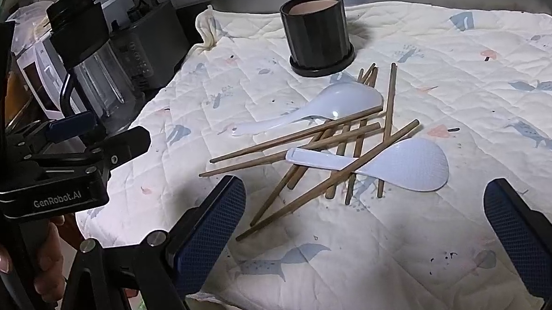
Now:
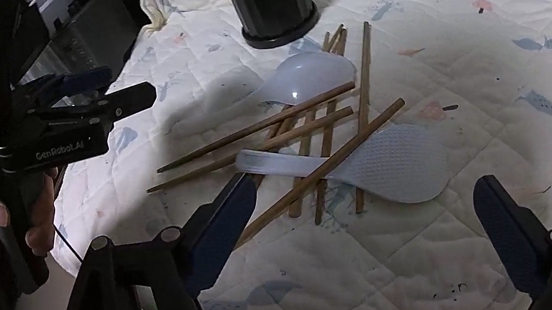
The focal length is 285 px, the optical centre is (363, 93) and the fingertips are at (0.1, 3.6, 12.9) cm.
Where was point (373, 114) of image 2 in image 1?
[395, 130]
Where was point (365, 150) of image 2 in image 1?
[387, 154]
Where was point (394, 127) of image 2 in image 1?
[409, 140]
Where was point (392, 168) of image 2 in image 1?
[406, 167]
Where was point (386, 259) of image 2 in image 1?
[397, 231]
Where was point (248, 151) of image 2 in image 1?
[297, 149]
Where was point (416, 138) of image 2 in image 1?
[425, 148]
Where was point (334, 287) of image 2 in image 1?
[354, 250]
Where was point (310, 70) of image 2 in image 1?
[347, 96]
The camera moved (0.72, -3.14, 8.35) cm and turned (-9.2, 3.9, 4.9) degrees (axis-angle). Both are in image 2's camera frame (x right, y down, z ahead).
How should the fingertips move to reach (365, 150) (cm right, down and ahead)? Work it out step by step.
Same point in image 1: (387, 154)
Lens distortion: small
Without the rotation = (387, 154) rotated by (9.2, -3.9, -4.9) degrees = (370, 106)
Disparity in y = 106 − 150 = -44 px
Pixels from centre = 106 − 93 = 13 px
Depth = (focal length × move down − pixels from centre × move ahead) ÷ disparity = (285 × (-3.14) − 13 × 8.35) ÷ (-44) = (-894.9 − 108.55) ÷ (-44) = -1003.45 ÷ (-44) = 22.8 cm
Right of the camera = (x − centre x) × depth ÷ focal length = (365 − 363) × 22.8 ÷ 285 = 0.2 cm
Down from the camera = (y − centre y) × depth ÷ focal length = (150 − 93) × 22.8 ÷ 285 = 4.6 cm
From the fingertips = (right, down, depth) − fingertips = (0.2, 4.6, 22.8) − (0.1, 3.6, 12.9) = (0.1, 1.0, 9.9) cm
Between the fingers? no
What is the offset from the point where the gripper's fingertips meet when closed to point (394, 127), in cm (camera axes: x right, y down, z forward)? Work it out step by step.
Same point in image 1: (409, 140)
Lens distortion: small
Without the rotation = (409, 140) rotated by (9.2, -3.9, -4.9) degrees = (391, 90)
Disparity in y = 90 − 127 = -37 px
Pixels from centre = 90 − 93 = -3 px
Depth = (focal length × move down − pixels from centre × move ahead) ÷ disparity = (285 × (-3.14) − (-3) × 8.35) ÷ (-37) = (-894.9 − (-25.05)) ÷ (-37) = -869.85 ÷ (-37) = 23.5 cm
Right of the camera = (x − centre x) × depth ÷ focal length = (394 − 363) × 23.5 ÷ 285 = 2.6 cm
Down from the camera = (y − centre y) × depth ÷ focal length = (127 − 93) × 23.5 ÷ 285 = 2.8 cm
From the fingertips = (right, down, depth) − fingertips = (2.6, 2.8, 23.5) − (0.1, 3.6, 12.9) = (2.5, -0.8, 10.6) cm
Between the fingers? no
